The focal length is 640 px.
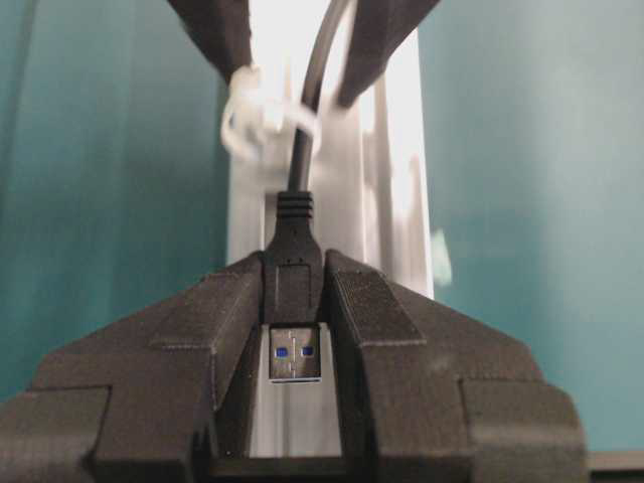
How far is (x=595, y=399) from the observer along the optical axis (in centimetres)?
19.3

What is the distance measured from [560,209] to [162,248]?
13.4 centimetres

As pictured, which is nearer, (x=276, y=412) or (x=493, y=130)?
(x=276, y=412)

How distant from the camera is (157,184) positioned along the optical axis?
22.4 cm

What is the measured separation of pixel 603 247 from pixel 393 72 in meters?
0.088

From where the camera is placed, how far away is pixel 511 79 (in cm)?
22.7

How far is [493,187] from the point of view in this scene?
0.215 m

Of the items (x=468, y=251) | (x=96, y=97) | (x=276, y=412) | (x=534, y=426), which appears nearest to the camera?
(x=534, y=426)

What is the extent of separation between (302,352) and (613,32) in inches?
6.70

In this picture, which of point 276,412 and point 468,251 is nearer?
point 276,412

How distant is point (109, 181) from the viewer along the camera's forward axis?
0.225 m

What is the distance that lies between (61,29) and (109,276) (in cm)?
10.1

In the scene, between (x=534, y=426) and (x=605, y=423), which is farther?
(x=605, y=423)

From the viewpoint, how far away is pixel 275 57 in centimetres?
21.3

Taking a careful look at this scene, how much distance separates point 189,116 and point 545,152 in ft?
0.410

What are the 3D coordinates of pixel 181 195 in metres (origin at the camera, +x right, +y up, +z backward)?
(-0.044, 0.015, -0.222)

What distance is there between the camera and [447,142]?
0.726ft

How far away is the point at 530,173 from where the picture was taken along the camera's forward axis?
216mm

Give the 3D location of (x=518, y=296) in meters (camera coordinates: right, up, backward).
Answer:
(0.067, -0.019, -0.204)

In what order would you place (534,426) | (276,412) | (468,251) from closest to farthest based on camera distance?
(534,426) < (276,412) < (468,251)

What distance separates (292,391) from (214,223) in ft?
0.212

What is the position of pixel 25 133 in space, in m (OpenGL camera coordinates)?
(-0.104, 0.038, -0.233)

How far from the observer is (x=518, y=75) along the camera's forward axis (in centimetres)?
22.7
